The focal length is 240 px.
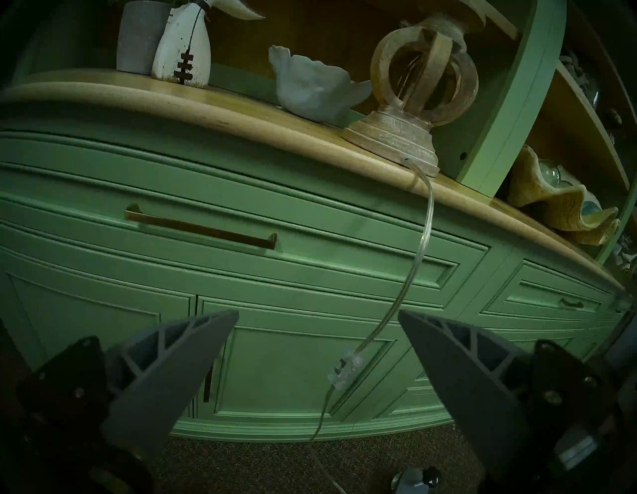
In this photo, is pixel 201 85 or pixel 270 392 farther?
pixel 270 392

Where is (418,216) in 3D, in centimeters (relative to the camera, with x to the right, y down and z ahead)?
(12.8, -4.0, 30.0)

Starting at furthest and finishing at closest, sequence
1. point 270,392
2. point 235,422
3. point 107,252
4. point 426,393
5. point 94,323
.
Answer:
point 426,393, point 235,422, point 270,392, point 94,323, point 107,252

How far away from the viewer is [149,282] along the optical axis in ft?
0.965

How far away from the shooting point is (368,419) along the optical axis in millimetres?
684

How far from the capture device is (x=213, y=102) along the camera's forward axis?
211 millimetres

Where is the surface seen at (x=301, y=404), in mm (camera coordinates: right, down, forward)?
(-38, 384, 563)

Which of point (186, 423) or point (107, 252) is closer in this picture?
point (107, 252)

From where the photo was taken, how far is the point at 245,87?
51.6cm

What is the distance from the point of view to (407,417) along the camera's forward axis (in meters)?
0.731

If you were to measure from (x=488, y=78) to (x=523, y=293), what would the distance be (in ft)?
1.451

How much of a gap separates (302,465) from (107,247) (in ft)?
2.448

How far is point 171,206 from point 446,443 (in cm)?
112.6

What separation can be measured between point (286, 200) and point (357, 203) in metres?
0.082

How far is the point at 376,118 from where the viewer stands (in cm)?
28.9

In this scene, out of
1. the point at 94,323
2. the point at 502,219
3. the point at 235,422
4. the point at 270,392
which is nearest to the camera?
the point at 502,219

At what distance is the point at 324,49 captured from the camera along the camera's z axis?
0.512m

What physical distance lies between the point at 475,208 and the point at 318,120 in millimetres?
301

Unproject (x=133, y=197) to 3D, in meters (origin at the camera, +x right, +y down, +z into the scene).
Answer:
(-0.197, -0.055, 0.234)

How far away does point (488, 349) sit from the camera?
0.071 metres

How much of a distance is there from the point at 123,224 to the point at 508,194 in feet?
3.033

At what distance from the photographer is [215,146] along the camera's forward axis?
0.220m

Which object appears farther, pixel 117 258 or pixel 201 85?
pixel 201 85
